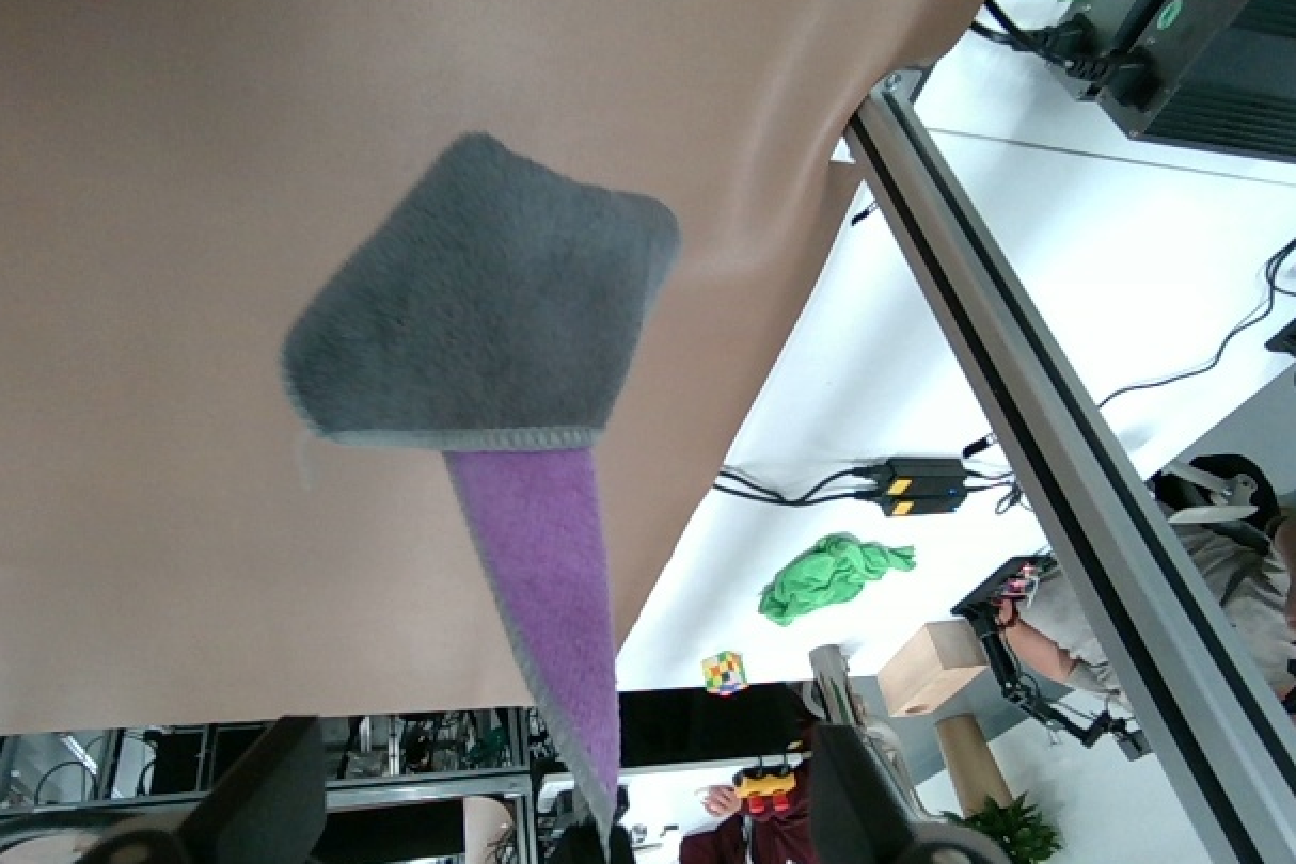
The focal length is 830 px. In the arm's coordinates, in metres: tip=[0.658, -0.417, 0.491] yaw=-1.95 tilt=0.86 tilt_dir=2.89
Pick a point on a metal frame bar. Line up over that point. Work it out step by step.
Metal frame bar: at (1220, 732)
Where the gripper would land: (548, 599)
Offset right in the picture ≈ 0.257 m
Offset up in the picture ≈ -0.172 m
Picture right, in the arm's axes = (cos(yaw), sin(yaw)) = (cos(-1.95), sin(-1.95)) = (-0.370, -0.929)
Picture up, in the arm's axes = (-sin(yaw), cos(yaw)) = (0.929, -0.370)
Move = offset right · picture right + offset up · picture up = 0.257 · (-0.370, -0.929) + (-0.172) · (0.929, -0.370) = (-0.255, -0.175) m
Goal = tip + move = (0.658, -0.417) + (-0.255, -0.175) = (0.403, -0.592) m
Distance to move = √((-0.255)² + (-0.175)²) = 0.309 m
Already lined up (within 0.02 m)? 0.309 ≥ 0.02, so no
